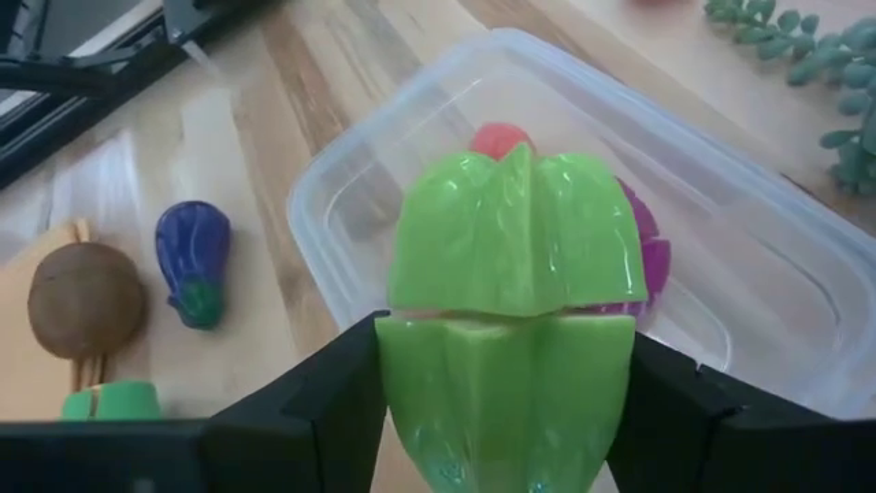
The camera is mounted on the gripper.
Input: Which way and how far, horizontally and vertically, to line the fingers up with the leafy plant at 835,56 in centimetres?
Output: 14.1 centimeters to the right and 6.5 centimeters up.
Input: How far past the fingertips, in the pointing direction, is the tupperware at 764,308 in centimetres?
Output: 3.9 centimeters.
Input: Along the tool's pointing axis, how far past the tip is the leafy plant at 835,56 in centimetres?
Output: 8.9 centimeters.
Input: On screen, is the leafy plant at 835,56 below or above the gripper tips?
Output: Above.
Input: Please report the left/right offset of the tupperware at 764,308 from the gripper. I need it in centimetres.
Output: 10.1 centimeters to the right.
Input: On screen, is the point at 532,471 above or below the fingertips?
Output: Below.
